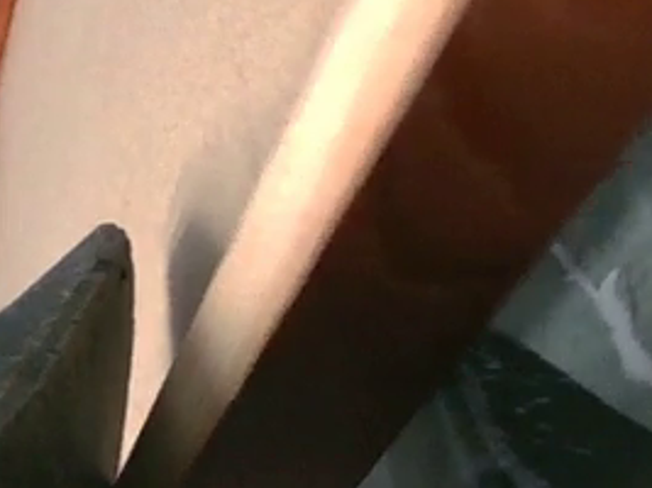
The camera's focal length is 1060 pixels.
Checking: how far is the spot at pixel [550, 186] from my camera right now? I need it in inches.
3.4
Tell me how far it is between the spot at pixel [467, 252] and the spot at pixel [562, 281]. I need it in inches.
7.4
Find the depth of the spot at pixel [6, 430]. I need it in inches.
3.2
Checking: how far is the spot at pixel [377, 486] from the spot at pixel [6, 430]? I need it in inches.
10.4
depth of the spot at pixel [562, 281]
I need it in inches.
10.8
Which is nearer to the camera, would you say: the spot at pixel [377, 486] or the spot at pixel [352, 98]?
spot at pixel [352, 98]
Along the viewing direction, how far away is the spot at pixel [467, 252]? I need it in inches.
3.6
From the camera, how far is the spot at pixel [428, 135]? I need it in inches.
3.2
